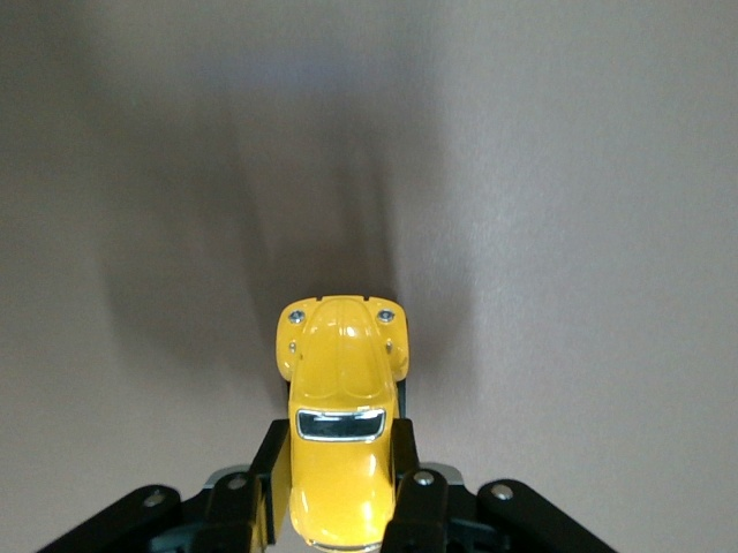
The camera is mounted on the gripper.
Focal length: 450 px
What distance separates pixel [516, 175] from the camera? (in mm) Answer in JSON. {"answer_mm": 156}
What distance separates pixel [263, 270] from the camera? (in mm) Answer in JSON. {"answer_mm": 166}
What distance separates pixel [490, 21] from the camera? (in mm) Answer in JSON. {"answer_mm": 145}
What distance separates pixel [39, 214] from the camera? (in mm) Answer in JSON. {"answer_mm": 162}
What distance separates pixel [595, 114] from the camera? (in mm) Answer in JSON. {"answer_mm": 151}
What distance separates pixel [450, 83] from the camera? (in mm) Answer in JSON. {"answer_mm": 150}
